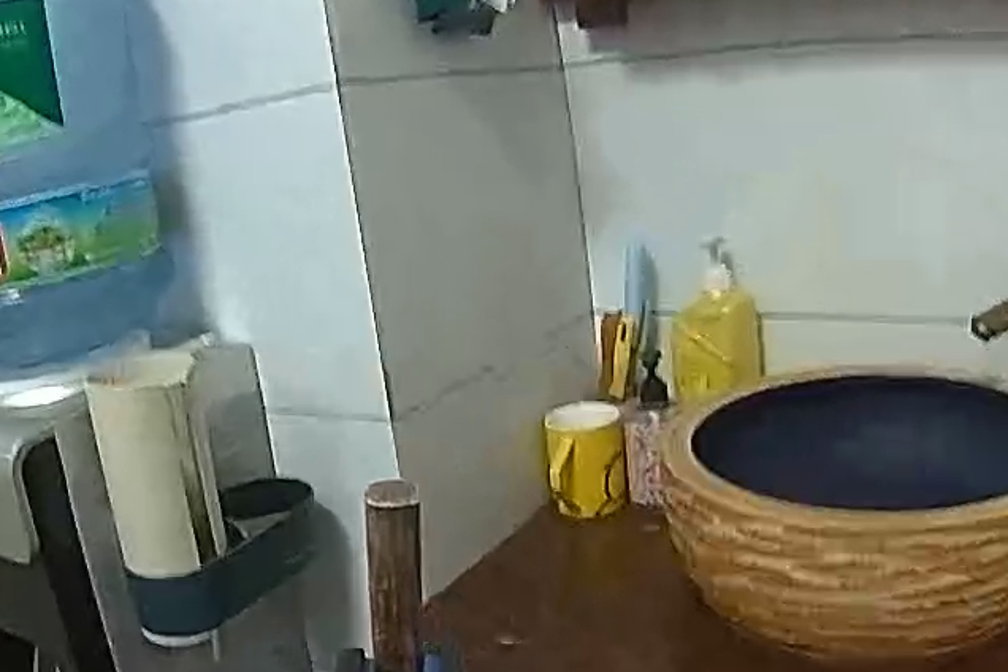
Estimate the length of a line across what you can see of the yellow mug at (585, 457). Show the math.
True size ≈ 12.5 cm
Endpoints: (581, 401), (590, 516)
Size in the image = sqrt((590 - 581)^2 + (516 - 401)^2) = 115 px
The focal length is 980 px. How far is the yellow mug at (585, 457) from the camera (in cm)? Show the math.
Depth = focal length * true size / size in the image = 980 * 12.5 / 115 = 106.5 cm
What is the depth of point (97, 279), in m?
0.832
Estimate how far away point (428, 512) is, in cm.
92.6
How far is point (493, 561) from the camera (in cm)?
98.1
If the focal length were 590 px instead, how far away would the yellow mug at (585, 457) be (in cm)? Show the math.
Depth = focal length * true size / size in the image = 590 * 12.5 / 115 = 64.1 cm
